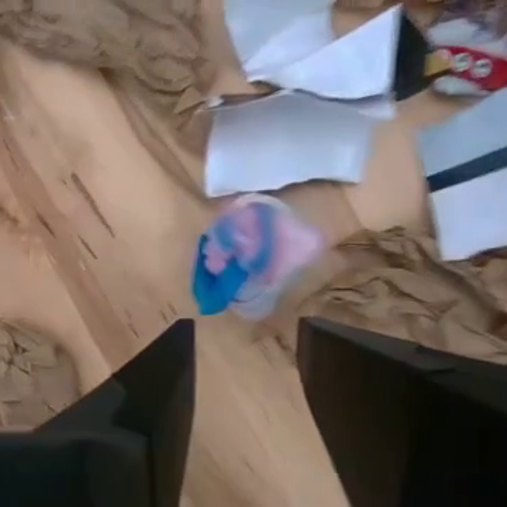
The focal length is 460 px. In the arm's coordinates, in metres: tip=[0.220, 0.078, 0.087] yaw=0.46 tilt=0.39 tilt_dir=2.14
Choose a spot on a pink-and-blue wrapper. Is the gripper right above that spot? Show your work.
Pink-and-blue wrapper: at (247, 257)
Where the gripper would land: (238, 307)
Error right in the image ≈ 0.003 m
Error up in the image ≈ 0.020 m
Image right, in the arm's axes = (cos(yaw), sin(yaw)) = (cos(0.46), sin(0.46)) = (0.896, 0.444)
Image up, in the arm's axes = (-sin(yaw), cos(yaw)) = (-0.444, 0.896)
Move = error right × image right + error up × image up = 0.003 × (0.896, 0.444) + 0.020 × (-0.444, 0.896) = (-0.006, 0.019) m
New position = tip + move = (0.220, 0.078) + (-0.006, 0.019) = (0.214, 0.097) m
Length of the move = √((-0.006)² + 0.019²) = 0.01992 m
Lined up (within 0.02 m)? 0.01992 < 0.02, so yes
